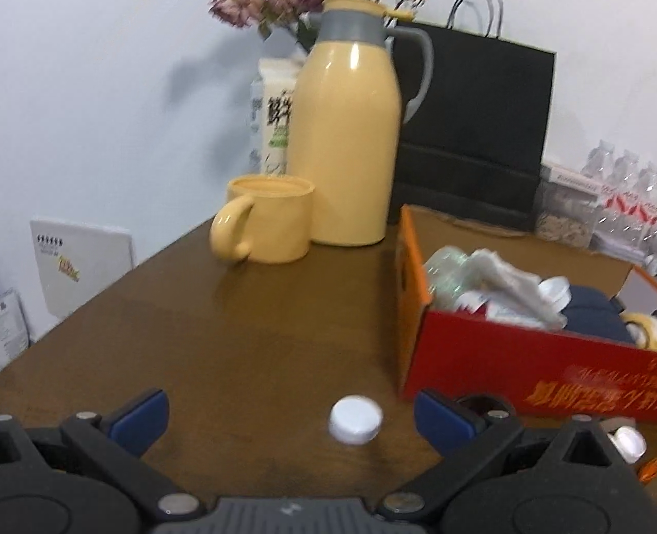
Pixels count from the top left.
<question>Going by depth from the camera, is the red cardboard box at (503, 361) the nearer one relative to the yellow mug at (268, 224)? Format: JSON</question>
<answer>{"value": true}</answer>
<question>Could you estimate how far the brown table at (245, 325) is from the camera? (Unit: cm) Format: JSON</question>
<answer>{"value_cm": 30.0}</answer>
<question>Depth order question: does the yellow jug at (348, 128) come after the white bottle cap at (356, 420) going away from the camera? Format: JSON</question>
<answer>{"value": true}</answer>
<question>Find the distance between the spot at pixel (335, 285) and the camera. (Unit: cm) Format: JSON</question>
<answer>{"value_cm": 38.1}</answer>
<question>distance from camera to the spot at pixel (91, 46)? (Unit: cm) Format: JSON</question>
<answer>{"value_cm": 69.3}</answer>
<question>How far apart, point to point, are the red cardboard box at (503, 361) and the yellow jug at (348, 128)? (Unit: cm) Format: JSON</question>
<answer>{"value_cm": 31.5}</answer>
